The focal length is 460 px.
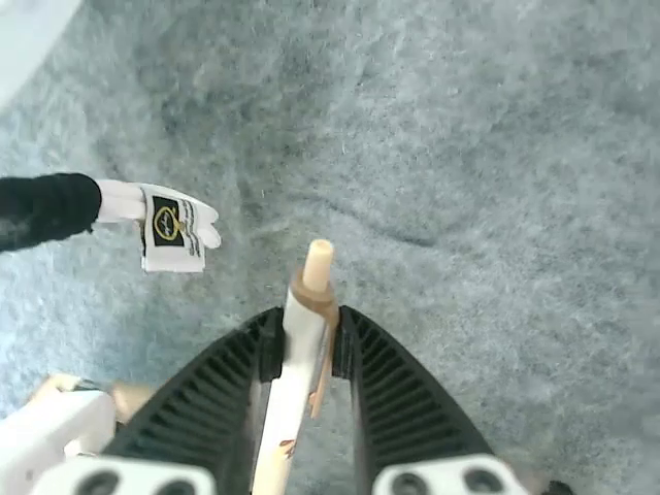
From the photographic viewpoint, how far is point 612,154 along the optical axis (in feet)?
0.718

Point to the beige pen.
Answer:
(312, 269)

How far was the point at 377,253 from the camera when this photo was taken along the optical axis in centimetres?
24.6

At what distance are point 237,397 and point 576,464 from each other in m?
0.226

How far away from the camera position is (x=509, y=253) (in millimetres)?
235

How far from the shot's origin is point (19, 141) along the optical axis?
27.0 centimetres

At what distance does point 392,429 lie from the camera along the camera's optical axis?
0.090m

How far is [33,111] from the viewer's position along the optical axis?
0.265 metres

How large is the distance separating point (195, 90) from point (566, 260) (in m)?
0.208

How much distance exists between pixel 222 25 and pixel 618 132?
7.82 inches

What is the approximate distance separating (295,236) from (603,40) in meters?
0.173

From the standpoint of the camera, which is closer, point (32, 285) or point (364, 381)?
point (364, 381)

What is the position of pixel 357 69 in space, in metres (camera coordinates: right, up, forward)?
(0.009, 0.088, 0.229)

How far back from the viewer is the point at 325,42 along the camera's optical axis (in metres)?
0.229

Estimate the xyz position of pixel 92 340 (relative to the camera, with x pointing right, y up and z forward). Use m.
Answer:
(-0.151, -0.056, 0.285)

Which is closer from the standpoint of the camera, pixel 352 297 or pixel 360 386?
pixel 360 386

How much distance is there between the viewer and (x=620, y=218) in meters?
0.224
